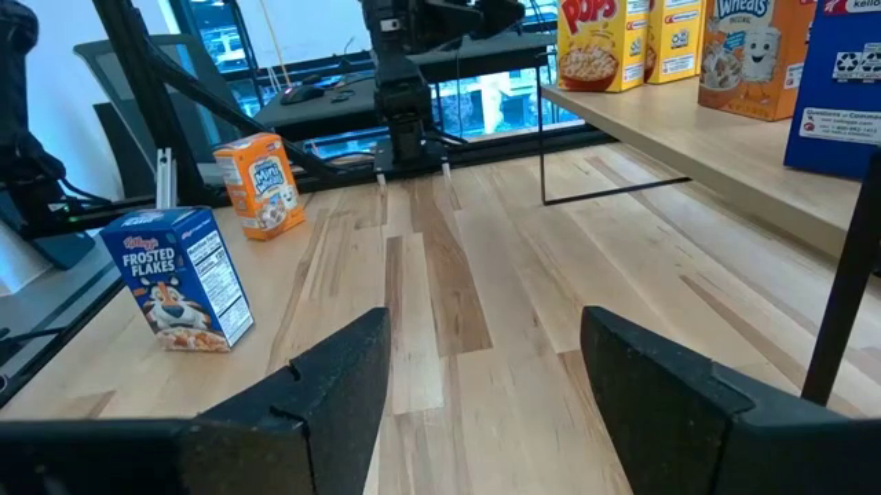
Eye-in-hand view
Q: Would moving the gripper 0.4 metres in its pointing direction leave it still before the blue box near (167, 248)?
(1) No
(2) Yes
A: (1) No
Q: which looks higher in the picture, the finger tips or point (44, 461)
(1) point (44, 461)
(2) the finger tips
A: (2) the finger tips
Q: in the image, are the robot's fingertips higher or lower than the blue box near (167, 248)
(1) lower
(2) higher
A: (1) lower
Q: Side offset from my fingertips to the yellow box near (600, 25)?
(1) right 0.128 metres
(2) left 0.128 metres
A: (1) right 0.128 metres
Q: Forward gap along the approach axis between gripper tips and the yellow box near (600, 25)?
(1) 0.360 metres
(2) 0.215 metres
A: (1) 0.360 metres
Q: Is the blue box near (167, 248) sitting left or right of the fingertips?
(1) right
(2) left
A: (2) left
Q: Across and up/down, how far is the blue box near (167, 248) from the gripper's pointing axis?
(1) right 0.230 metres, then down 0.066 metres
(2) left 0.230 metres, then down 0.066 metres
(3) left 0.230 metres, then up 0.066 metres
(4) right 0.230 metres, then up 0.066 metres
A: (2) left 0.230 metres, then down 0.066 metres
